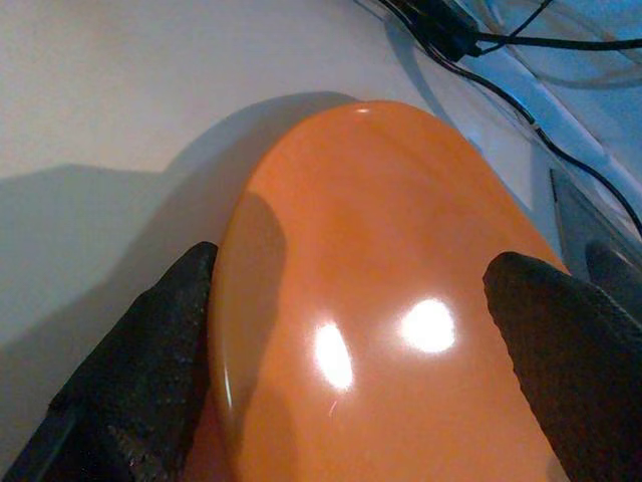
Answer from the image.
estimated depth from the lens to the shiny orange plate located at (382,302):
14.8 centimetres
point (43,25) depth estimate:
12.8 centimetres
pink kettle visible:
false
